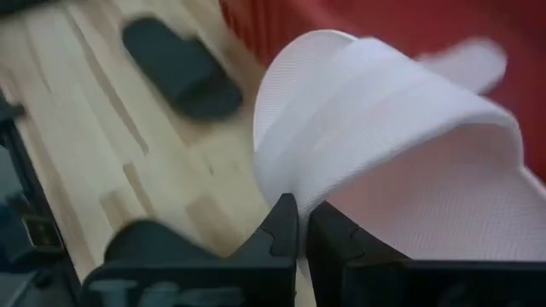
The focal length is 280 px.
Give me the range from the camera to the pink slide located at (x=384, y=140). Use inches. 3.5 in
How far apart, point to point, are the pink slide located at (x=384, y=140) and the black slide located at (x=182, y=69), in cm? 35.8 cm
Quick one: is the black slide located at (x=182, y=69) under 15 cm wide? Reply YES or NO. YES
